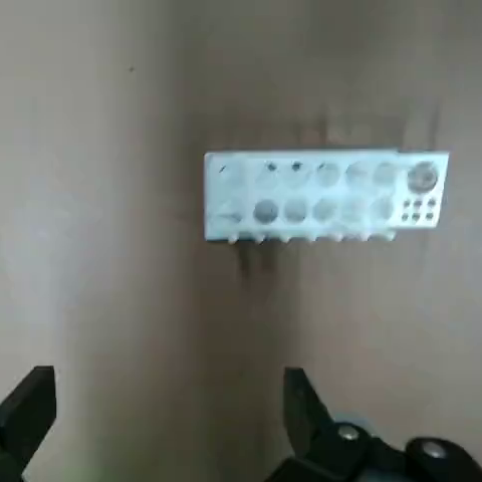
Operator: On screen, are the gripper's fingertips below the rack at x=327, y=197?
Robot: yes
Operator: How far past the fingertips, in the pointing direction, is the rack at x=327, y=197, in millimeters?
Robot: 223
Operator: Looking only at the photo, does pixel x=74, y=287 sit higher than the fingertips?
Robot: yes
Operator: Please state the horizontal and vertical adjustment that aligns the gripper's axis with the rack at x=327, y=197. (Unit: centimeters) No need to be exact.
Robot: 13 to the right and 7 up
